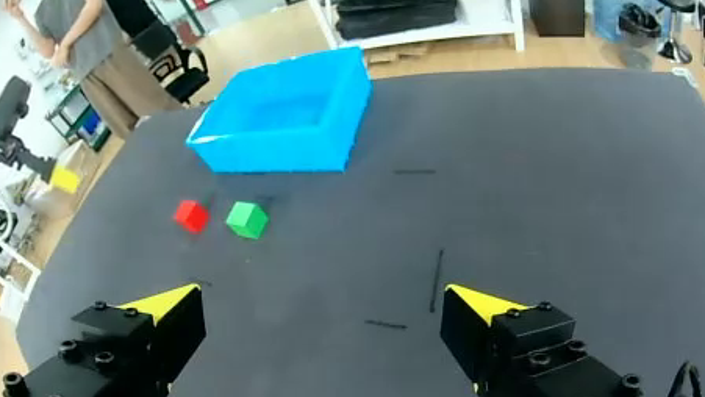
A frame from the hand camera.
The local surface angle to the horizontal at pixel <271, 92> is 85 degrees.
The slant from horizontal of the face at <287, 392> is 0 degrees.
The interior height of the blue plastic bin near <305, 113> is 0.071 m.
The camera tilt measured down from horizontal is 48 degrees.
